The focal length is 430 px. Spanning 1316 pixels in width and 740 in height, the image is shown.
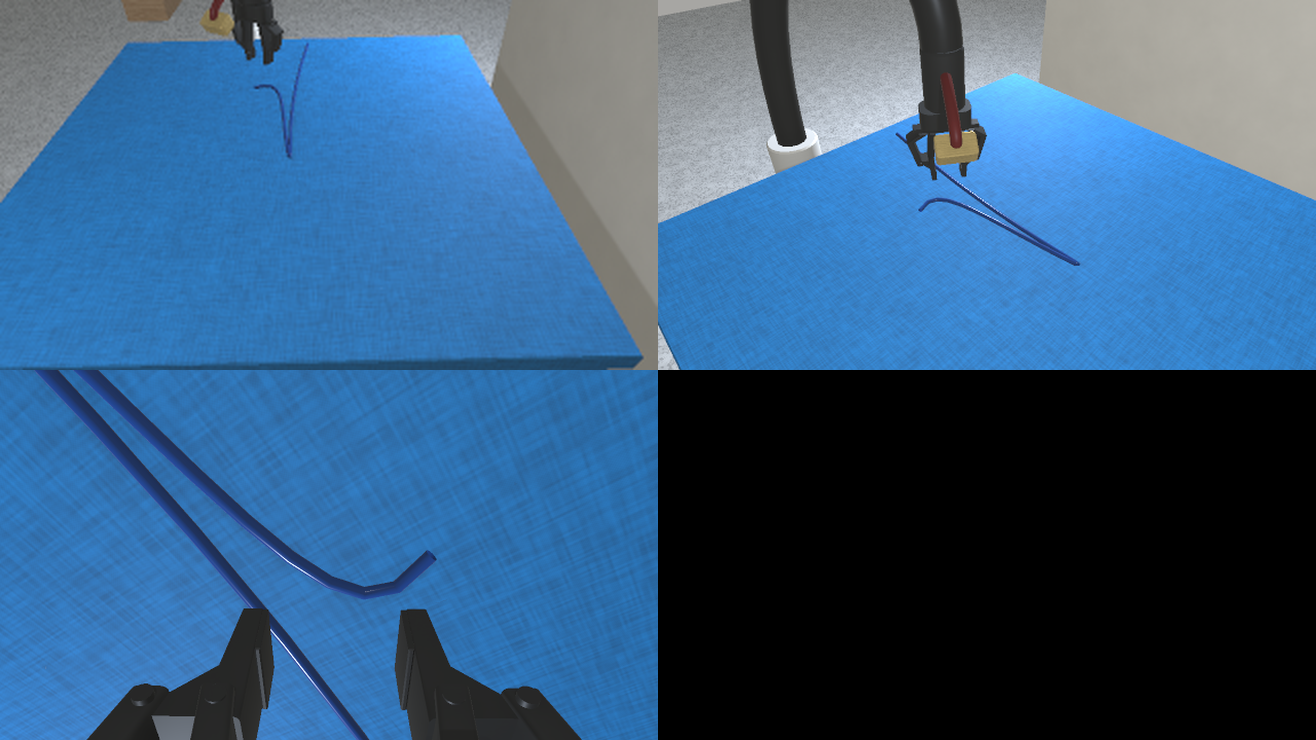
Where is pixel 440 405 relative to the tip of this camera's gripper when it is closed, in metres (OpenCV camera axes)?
(0.042, -0.082, 0.047)

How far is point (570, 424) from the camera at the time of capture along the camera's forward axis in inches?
6.74

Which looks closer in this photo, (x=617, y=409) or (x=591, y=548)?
(x=617, y=409)

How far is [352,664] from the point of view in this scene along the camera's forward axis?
0.793 ft

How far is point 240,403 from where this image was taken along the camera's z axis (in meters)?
0.169

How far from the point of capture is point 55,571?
212 millimetres

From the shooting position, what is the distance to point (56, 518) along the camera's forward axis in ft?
0.644

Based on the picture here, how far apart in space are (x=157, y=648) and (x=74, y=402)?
132 millimetres

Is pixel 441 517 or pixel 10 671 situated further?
pixel 10 671

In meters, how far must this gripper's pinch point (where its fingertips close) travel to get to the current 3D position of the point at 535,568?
0.131

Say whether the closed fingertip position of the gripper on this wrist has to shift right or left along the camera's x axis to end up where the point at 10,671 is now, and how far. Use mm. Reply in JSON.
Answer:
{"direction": "left", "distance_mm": 184}

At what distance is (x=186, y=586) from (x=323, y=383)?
117 millimetres

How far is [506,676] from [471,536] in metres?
0.097

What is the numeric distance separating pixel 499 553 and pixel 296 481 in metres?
0.100

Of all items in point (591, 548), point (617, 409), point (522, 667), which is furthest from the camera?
point (522, 667)

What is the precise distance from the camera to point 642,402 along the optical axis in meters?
0.167

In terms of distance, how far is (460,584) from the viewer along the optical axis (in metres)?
0.212

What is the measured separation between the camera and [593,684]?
0.812 ft

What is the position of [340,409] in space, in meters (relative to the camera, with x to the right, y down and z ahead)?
(0.005, -0.057, 0.169)

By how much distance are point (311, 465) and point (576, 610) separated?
153 mm

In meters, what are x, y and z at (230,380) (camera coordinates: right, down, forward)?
(-0.037, -0.067, 0.164)

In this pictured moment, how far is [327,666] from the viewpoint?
0.243 m

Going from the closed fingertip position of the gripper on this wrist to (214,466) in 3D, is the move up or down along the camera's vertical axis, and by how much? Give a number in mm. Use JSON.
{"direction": "up", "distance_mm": 61}

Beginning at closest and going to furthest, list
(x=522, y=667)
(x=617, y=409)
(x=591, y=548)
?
(x=617, y=409) < (x=591, y=548) < (x=522, y=667)

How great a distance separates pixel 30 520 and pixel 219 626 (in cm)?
10.0

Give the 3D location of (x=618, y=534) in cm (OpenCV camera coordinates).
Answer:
(13.2, -1.0, 19.7)
